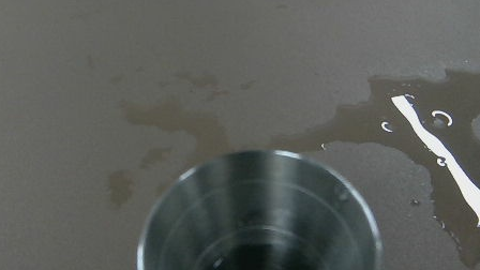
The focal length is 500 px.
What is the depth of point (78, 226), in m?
0.24
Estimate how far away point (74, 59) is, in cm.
33.8
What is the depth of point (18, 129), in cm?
29.2
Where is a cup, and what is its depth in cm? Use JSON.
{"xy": [259, 246], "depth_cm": 12.9}
